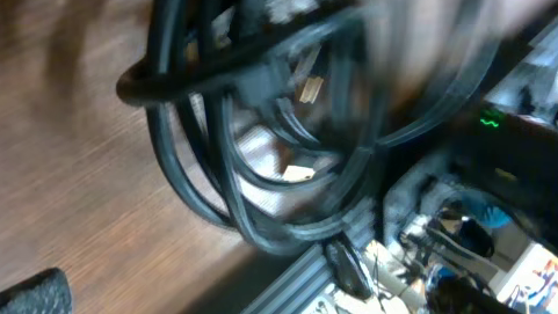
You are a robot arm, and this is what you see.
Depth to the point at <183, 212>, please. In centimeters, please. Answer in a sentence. Relative to the camera, the point at <183, 212> sits at a depth of 16.6 centimetres.
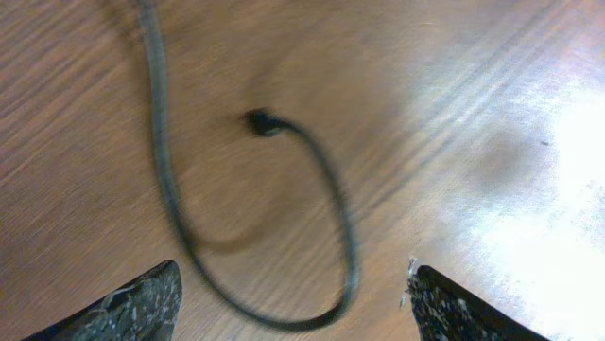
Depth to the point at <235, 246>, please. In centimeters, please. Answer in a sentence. Relative to the camera, the point at <235, 246> sits at a depth of 18.5 centimetres.
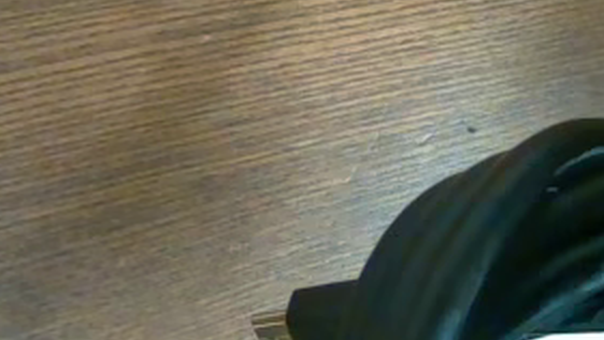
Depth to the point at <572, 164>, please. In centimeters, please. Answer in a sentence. Relative to the camera, the point at <572, 164> sits at a depth of 8.7 centimetres.
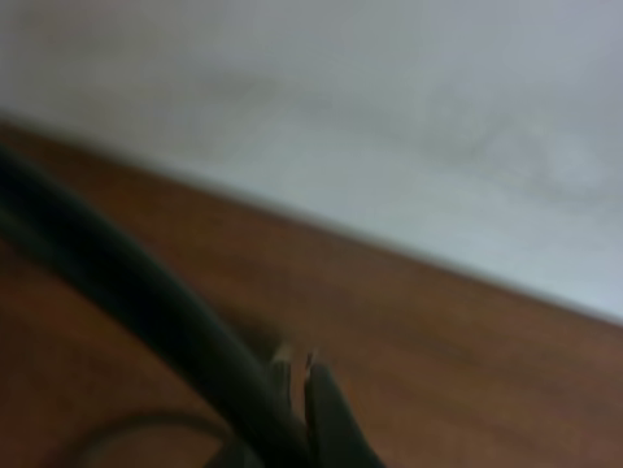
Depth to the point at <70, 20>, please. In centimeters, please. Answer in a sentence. Relative to the camera, the point at <70, 20> sits at a depth of 24.1 centimetres.
